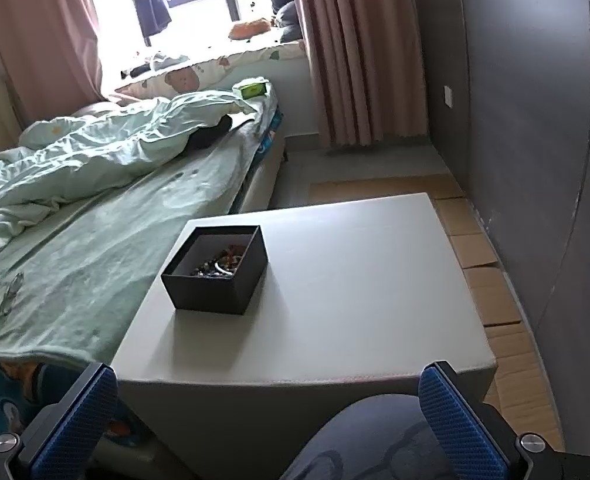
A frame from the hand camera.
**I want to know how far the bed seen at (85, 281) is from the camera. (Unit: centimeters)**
54 centimeters.

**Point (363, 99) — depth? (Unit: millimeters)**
I'd say 1706 millimeters.

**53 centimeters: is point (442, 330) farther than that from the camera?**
No

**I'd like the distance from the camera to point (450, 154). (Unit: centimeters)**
152 centimeters, roughly.

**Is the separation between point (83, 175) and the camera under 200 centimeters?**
Yes

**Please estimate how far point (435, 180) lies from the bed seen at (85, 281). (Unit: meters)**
My estimate is 1.43 meters.

